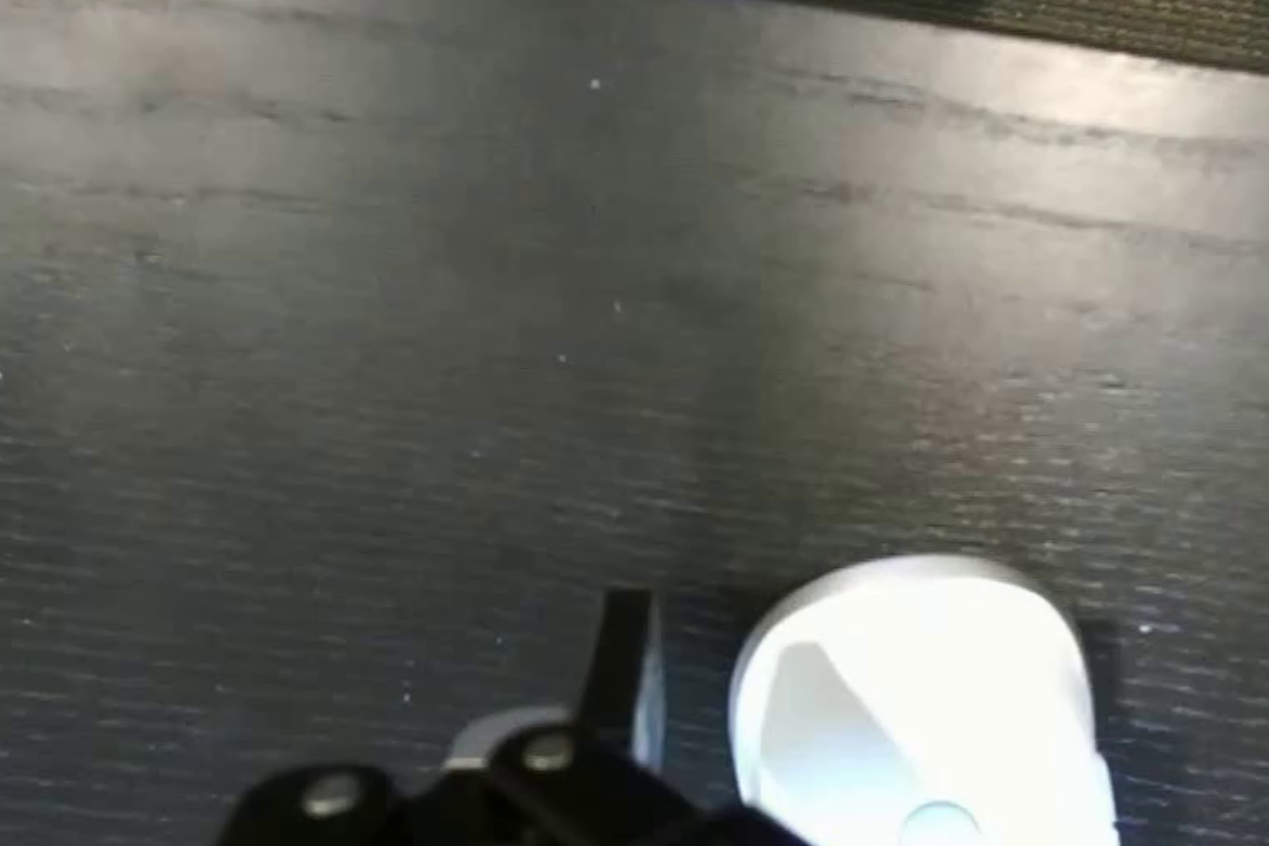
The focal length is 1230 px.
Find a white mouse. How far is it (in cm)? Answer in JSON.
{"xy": [913, 708], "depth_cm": 20.7}
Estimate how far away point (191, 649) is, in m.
0.225
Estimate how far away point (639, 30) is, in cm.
21.1
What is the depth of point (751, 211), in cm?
21.5
